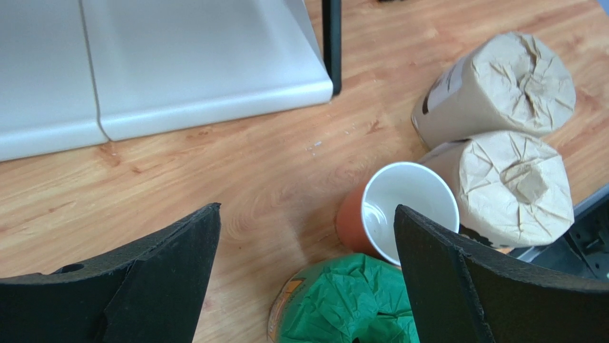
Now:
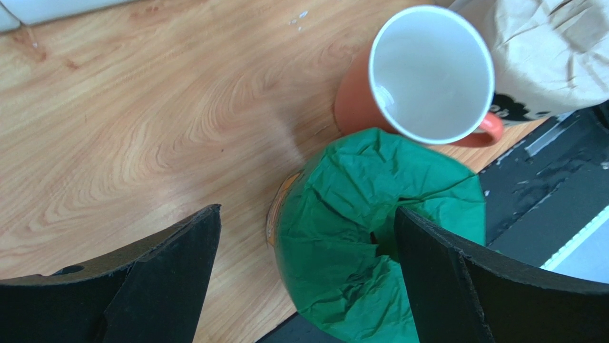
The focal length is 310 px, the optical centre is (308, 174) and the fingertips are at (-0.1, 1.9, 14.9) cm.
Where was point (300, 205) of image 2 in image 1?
[299, 311]
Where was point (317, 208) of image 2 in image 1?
[312, 316]
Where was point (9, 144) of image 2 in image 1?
[75, 228]
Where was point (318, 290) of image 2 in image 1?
out of view
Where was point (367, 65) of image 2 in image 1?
[361, 198]
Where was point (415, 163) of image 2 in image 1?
[392, 284]
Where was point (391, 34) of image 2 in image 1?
[383, 176]
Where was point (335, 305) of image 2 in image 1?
out of view
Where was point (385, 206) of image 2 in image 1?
[366, 319]
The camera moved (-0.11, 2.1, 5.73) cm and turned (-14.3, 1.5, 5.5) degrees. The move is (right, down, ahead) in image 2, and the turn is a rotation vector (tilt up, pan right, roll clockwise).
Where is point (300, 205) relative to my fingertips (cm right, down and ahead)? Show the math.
Same point in image 1: (299, 311)
Lens distortion: small
With the camera's turn undone = (299, 311) rotated by (14.3, -1.5, -5.5) degrees = (300, 227)
Shift in y = 227 − 205 = 22 px
Pixels from centre = 227 − 174 = 53 px
Depth = (focal length × move down − pixels from centre × move ahead) / shift = (310 × 2.1 − 53 × 5.73) / 22 = (651 − 303.69) / 22 = 347.31 / 22 = 15.8 cm
Right of the camera = (x − centre x) × depth / focal length = (300 − 308) × 15.8 / 310 = -0.4 cm
Down from the camera = (y − centre y) × depth / focal length = (205 − 174) × 15.8 / 310 = 1.6 cm
Offset = (right, down, depth) − fingertips = (-0.4, 1.6, 15.8) − (-0.1, 1.9, 14.9) = (-0.3, -0.3, 0.9) cm
Between the fingers? maybe
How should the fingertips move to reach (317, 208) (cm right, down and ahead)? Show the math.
Same point in image 1: (312, 316)
Lens distortion: small
With the camera's turn undone = (312, 316) rotated by (14.3, -1.5, -5.5) degrees = (313, 230)
Shift in y = 230 − 208 = 22 px
Pixels from centre = 230 − 174 = 56 px
Depth = (focal length × move down − pixels from centre × move ahead) / shift = (310 × 2.1 − 56 × 5.73) / 22 = (651 − 320.88) / 22 = 330.12 / 22 = 15.0 cm
Right of the camera = (x − centre x) × depth / focal length = (317 − 308) × 15.0 / 310 = 0.4 cm
Down from the camera = (y − centre y) × depth / focal length = (208 − 174) × 15.0 / 310 = 1.6 cm
Offset = (right, down, depth) − fingertips = (0.4, 1.6, 15.0) − (-0.1, 1.9, 14.9) = (0.5, -0.3, 0.1) cm
Between the fingers? yes
